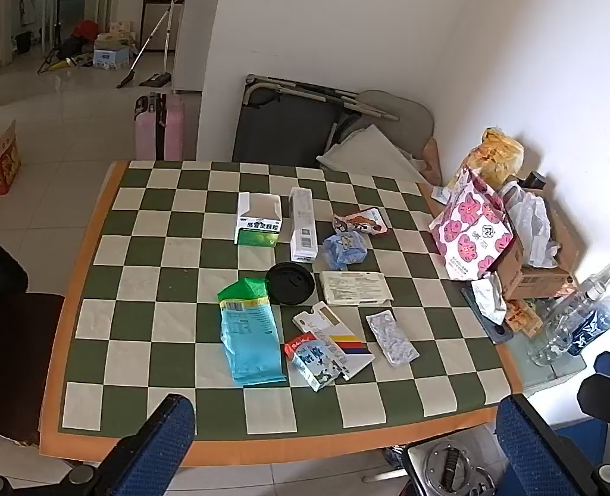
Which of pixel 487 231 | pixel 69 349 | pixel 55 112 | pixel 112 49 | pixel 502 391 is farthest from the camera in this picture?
pixel 112 49

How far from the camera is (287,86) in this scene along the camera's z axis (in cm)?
141.9

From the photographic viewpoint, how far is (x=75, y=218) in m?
1.609

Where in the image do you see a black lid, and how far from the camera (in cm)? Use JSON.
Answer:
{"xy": [290, 283], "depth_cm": 68.5}

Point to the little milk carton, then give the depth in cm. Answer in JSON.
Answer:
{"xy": [314, 358], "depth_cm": 55.6}

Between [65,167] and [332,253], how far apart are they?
1.992 meters

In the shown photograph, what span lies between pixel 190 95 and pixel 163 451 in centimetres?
321.3

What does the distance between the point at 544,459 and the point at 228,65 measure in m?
1.616

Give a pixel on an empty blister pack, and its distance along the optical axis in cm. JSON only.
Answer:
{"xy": [391, 339], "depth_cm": 64.7}

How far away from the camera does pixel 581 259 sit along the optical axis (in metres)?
0.778

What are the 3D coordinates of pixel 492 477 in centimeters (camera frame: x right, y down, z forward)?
(49.9, 61.3, 73.9)

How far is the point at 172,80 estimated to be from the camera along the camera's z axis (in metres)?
2.906

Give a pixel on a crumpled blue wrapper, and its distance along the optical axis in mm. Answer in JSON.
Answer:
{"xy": [344, 249], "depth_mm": 759}

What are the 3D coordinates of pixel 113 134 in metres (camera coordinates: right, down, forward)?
(-1.336, -0.818, 2.200)

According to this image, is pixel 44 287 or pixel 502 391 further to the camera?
pixel 44 287

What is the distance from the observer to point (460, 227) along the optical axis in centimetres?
78.6

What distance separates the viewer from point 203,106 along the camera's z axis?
4.982 feet

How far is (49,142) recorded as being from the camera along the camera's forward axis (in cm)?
202.4

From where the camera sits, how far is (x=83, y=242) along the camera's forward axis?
2.118 ft

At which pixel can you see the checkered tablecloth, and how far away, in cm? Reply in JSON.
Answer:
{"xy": [150, 254], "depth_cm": 66.6}

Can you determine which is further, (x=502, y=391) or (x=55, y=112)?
(x=55, y=112)

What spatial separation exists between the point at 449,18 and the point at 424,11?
11.7 centimetres

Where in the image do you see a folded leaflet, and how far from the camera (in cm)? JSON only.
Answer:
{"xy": [356, 287], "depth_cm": 71.9}
